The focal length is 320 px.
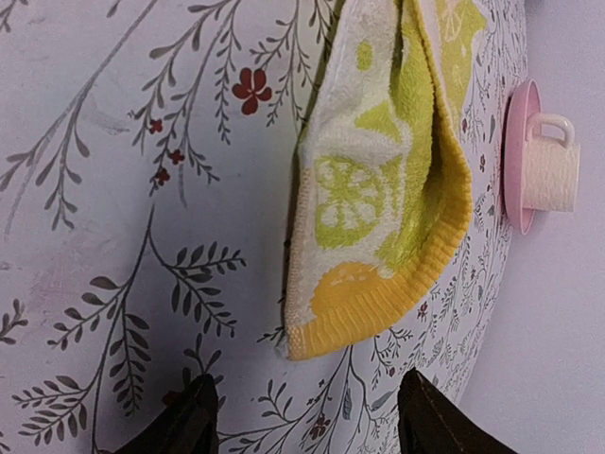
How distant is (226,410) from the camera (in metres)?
0.10

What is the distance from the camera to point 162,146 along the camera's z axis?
0.248ft

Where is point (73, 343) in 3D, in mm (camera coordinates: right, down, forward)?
(-60, 31, 65)

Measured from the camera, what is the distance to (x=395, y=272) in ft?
0.47

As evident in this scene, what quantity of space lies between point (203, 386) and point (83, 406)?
38 millimetres

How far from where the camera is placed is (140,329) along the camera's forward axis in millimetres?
79

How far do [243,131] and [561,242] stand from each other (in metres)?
0.49

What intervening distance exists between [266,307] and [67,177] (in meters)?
0.08

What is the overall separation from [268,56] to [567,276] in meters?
0.50

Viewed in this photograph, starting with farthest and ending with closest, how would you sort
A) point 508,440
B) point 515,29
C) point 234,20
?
1. point 508,440
2. point 515,29
3. point 234,20

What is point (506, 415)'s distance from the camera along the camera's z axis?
14.93 inches

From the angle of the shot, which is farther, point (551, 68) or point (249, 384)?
point (551, 68)

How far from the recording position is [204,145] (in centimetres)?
8.4

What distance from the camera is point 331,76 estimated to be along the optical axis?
10.4 cm

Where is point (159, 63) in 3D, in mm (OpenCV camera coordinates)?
(-37, -41, 70)

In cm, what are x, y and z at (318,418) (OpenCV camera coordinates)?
(0.7, 10.0, 14.6)

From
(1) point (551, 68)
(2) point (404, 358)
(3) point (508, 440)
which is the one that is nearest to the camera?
(2) point (404, 358)

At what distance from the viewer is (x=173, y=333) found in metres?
0.09

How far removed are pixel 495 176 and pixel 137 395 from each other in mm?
343

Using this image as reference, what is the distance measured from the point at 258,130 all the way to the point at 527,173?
36.2cm

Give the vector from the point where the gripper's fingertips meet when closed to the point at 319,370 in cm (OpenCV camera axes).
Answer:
(0.6, 1.5, 4.5)

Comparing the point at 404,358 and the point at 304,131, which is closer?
the point at 304,131

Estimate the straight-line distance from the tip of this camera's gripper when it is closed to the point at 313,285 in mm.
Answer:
38

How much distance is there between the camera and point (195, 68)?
77 mm

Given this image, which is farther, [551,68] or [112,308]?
[551,68]

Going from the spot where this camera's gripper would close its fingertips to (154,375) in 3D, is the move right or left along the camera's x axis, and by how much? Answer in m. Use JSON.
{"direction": "left", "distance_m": 0.047}

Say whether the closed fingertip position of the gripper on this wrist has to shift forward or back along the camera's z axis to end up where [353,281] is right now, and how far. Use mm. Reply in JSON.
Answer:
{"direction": "forward", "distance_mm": 35}
